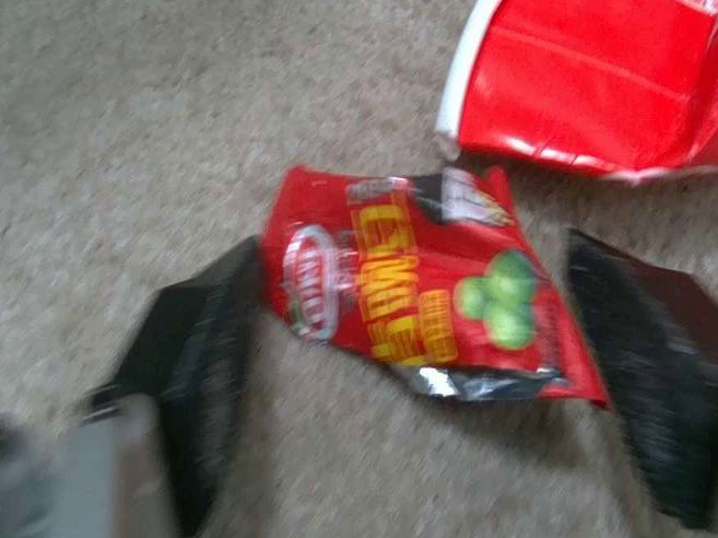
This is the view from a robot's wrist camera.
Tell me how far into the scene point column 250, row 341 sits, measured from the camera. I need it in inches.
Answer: It's roughly 4.7 inches from the lens.
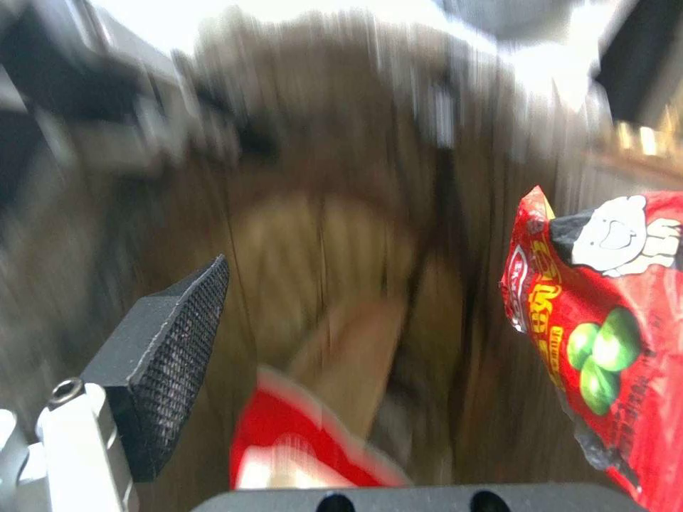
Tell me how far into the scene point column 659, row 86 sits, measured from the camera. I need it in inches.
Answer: It's roughly 26.9 inches from the lens.
